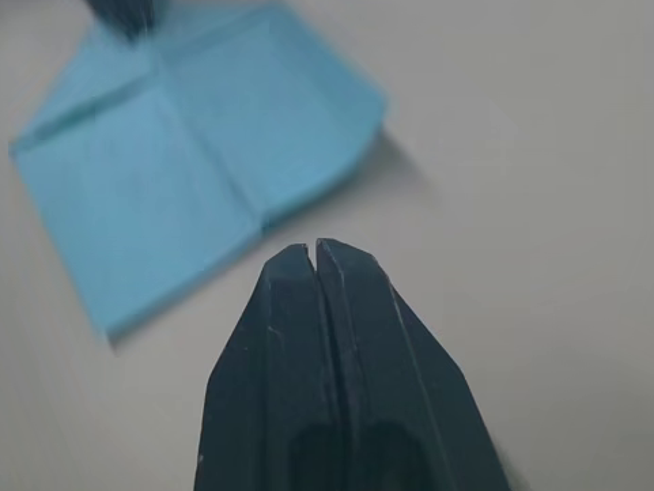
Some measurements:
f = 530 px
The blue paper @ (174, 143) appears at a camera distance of 16.2 centimeters.
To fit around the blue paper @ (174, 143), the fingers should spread 10.6 centimeters.
